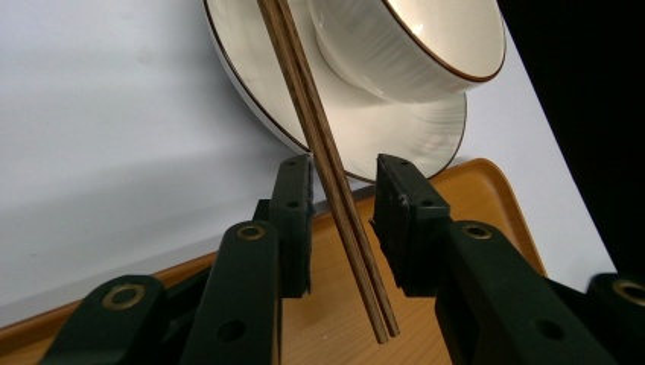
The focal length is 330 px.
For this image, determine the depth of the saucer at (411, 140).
0.207m
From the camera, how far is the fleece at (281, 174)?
I can't spot any fleece.
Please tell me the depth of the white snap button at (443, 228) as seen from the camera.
This image doesn't seem to have a white snap button in it.
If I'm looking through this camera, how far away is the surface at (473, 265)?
0.062m
